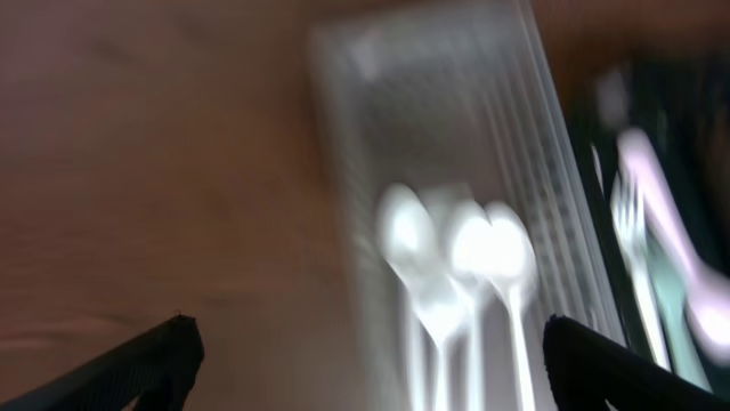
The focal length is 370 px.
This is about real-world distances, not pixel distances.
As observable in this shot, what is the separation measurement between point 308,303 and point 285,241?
0.053 meters

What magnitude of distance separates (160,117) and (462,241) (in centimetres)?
28.5

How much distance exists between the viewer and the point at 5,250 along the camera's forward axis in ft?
1.053

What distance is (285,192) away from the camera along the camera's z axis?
31.0 centimetres

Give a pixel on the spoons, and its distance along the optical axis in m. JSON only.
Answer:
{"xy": [456, 257], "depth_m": 0.288}

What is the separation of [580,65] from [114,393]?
1.187 ft

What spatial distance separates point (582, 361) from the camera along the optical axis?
0.078 metres

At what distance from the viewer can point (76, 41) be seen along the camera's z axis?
35.0 centimetres

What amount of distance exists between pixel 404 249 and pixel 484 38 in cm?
19.4

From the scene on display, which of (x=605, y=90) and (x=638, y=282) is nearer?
(x=638, y=282)

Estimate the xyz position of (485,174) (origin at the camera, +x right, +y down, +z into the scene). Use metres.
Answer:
(0.094, -0.026, 0.297)

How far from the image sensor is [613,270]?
0.906ft

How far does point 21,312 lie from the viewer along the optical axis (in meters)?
0.310

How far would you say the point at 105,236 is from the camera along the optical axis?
31.6cm

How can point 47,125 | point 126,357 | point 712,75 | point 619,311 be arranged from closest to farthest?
point 126,357, point 619,311, point 712,75, point 47,125

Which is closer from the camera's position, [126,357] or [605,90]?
[126,357]

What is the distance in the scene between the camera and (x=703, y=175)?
279 millimetres

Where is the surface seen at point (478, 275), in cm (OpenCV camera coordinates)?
(8.5, 5.3, 28.5)
